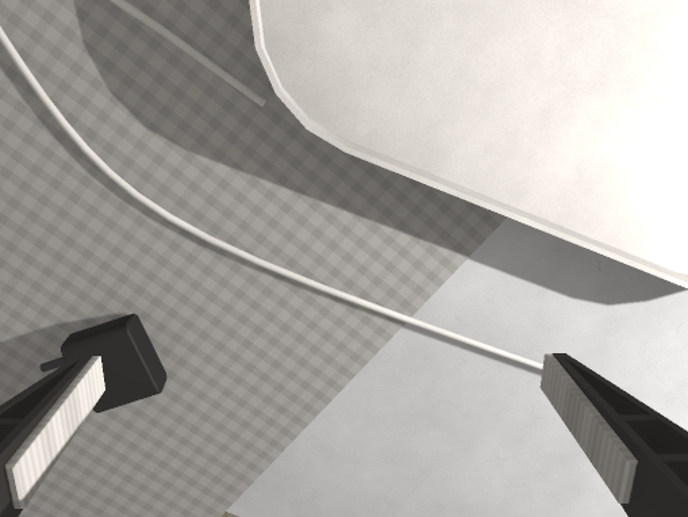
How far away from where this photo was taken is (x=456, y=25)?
25.8 cm

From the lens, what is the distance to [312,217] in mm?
283

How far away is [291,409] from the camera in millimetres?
315

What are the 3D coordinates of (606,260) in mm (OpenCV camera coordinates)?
(131, 1, 302)

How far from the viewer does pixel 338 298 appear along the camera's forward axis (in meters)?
0.297

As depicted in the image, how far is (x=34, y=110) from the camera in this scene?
0.851 feet

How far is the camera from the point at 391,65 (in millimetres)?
262

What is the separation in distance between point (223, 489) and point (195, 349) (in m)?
0.087

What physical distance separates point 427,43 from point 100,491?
0.930 feet

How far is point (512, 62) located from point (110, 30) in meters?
0.170

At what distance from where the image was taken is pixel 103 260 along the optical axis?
0.927 feet

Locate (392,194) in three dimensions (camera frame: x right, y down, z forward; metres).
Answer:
(0.023, -0.030, 0.283)

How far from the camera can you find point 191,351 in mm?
301
